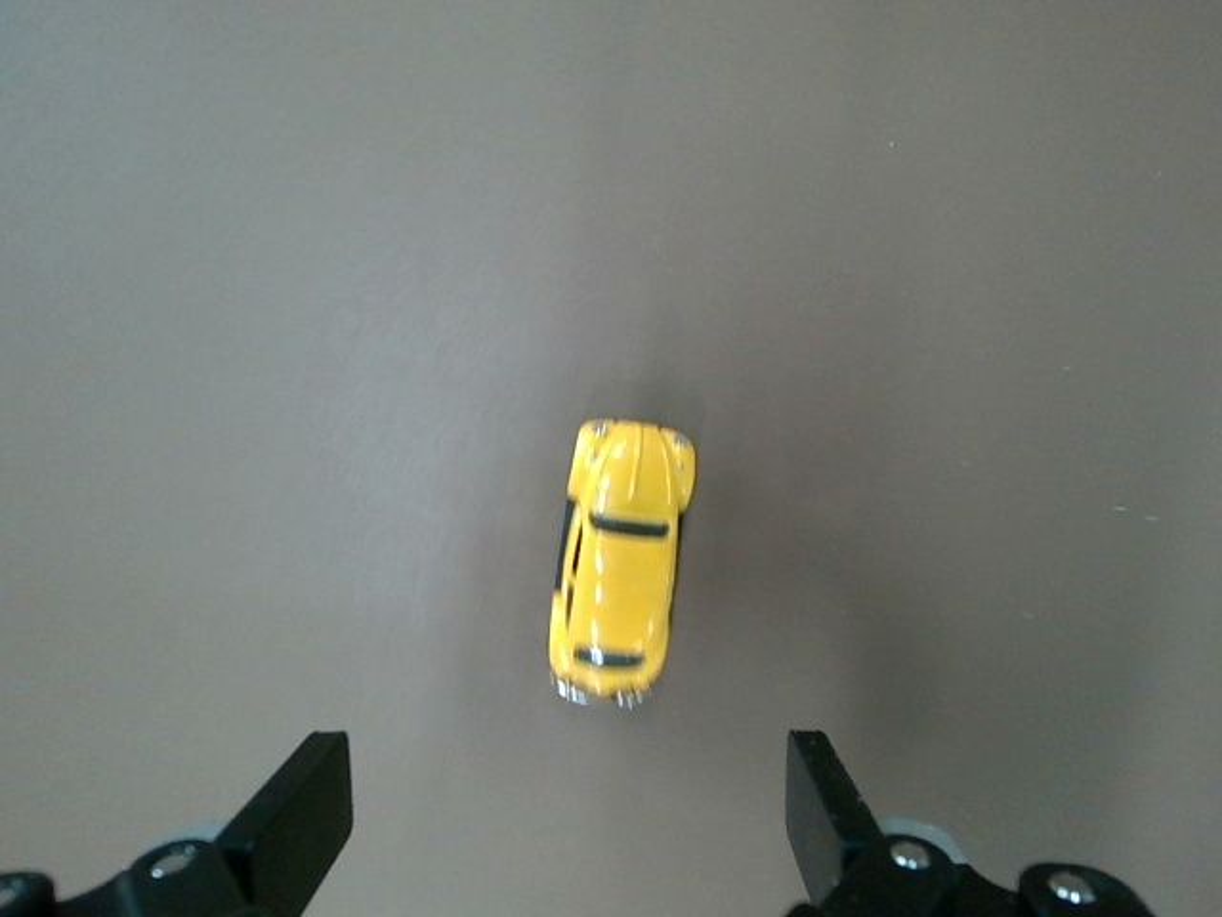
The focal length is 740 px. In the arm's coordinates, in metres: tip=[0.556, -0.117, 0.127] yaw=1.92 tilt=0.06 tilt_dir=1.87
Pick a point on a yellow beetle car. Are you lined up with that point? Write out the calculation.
Yellow beetle car: pixel (634, 469)
Where the gripper would land: (572, 614)
Offset right in the picture ≈ 0.024 m
Offset up in the picture ≈ 0.051 m
Picture right, in the arm's axes = (cos(yaw), sin(yaw)) = (cos(1.92), sin(1.92)) = (-0.342, 0.940)
Picture up, in the arm's axes = (-sin(yaw), cos(yaw)) = (-0.940, -0.342)
Move = offset right × picture right + offset up × picture up = 0.024 × (-0.342, 0.940) + 0.051 × (-0.940, -0.342) = (-0.056, 0.005) m
Target = tip + move = (0.556, -0.117) + (-0.056, 0.005) = (0.500, -0.112) m
Distance to move = √((-0.056)² + 0.005²) = 0.056 m
Lined up (within 0.02 m)? 0.056 ≥ 0.02, so no
